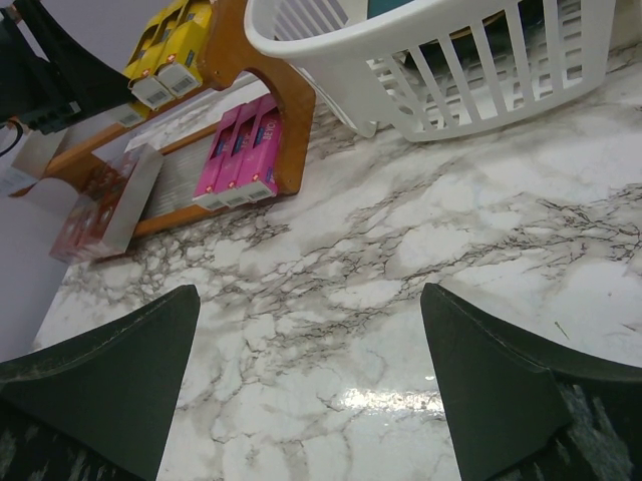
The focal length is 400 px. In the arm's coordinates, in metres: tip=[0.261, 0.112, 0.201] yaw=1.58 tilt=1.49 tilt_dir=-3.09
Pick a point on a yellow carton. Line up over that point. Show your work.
Yellow carton: at (177, 70)
Spot straight below the gripper: (456, 396)
Error right in the image: about -0.151 m
Error up in the image: about 0.278 m
Image right, in the arm's axes = (cos(yaw), sin(yaw)) = (cos(1.58), sin(1.58)) = (-0.009, 1.000)
Image up, in the arm's axes = (-sin(yaw), cos(yaw)) = (-1.000, -0.009)
Move = error right * image right + error up * image up = -0.151 * (-0.009, 1.000) + 0.278 * (-1.000, -0.009) = (-0.277, -0.154) m
Goal = tip + move = (0.261, 0.112) + (-0.277, -0.154) = (-0.016, -0.042) m
Distance to move = sqrt((-0.277)^2 + (-0.154)^2) = 0.317 m
Lined up before the move (within 0.02 m)? 0.317 >= 0.02, so no
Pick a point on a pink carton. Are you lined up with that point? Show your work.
Pink carton: at (204, 197)
Spot straight below the gripper: (456, 396)
Error right in the image: about -0.244 m
Error up in the image: about 0.257 m
Image right, in the arm's axes = (cos(yaw), sin(yaw)) = (cos(1.58), sin(1.58)) = (-0.009, 1.000)
Image up, in the arm's axes = (-sin(yaw), cos(yaw)) = (-1.000, -0.009)
Move = error right * image right + error up * image up = -0.244 * (-0.009, 1.000) + 0.257 * (-1.000, -0.009) = (-0.255, -0.246) m
Goal = tip + move = (0.261, 0.112) + (-0.255, -0.246) = (0.006, -0.134) m
Distance to move = sqrt((-0.255)^2 + (-0.246)^2) = 0.354 m
Lined up (within 0.02 m)? 0.354 >= 0.02, so no
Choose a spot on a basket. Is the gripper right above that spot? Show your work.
Basket: at (451, 62)
Spot straight below the gripper: (456, 396)
Error right in the image: about 0.072 m
Error up in the image: about 0.206 m
Image right, in the arm's axes = (cos(yaw), sin(yaw)) = (cos(1.58), sin(1.58)) = (-0.009, 1.000)
Image up, in the arm's axes = (-sin(yaw), cos(yaw)) = (-1.000, -0.009)
Move = error right * image right + error up * image up = 0.072 * (-0.009, 1.000) + 0.206 * (-1.000, -0.009) = (-0.207, 0.070) m
Goal = tip + move = (0.261, 0.112) + (-0.207, 0.070) = (0.054, 0.182) m
Distance to move = sqrt((-0.207)^2 + 0.070^2) = 0.219 m
Lined up (within 0.02 m)? 0.219 >= 0.02, so no
